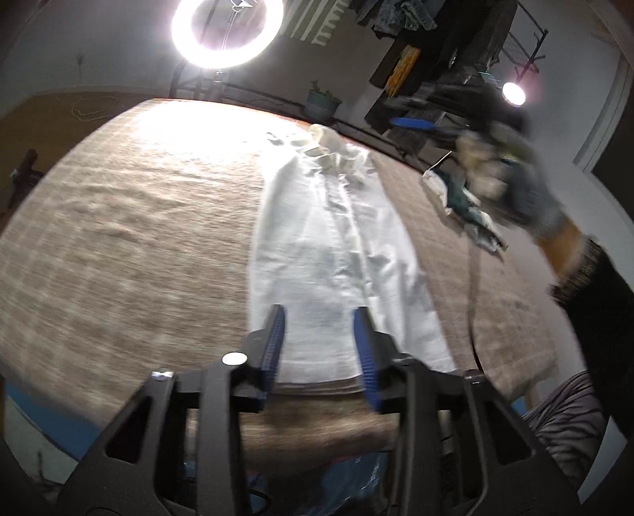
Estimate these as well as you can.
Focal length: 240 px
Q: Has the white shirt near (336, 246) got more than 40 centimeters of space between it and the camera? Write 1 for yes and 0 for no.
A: 0
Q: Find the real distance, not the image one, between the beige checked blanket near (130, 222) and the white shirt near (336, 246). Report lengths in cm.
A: 23.6
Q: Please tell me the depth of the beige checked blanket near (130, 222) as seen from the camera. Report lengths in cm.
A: 20.1
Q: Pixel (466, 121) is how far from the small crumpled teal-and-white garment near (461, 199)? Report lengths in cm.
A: 37.5
